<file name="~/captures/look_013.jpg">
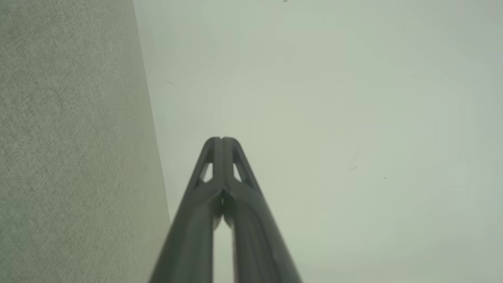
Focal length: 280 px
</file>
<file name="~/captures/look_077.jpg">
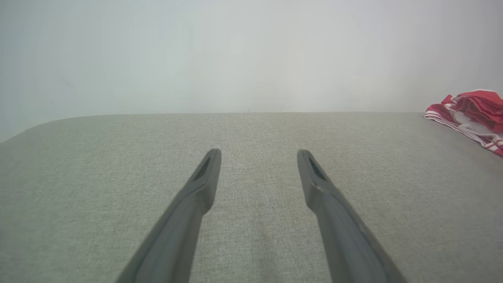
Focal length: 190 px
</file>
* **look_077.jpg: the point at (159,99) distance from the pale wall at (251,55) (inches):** 11.1
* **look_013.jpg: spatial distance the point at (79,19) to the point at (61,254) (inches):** 7.4
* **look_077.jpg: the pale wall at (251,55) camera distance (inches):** 19.9
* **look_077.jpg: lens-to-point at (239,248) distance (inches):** 6.3
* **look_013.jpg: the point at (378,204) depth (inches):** 26.5
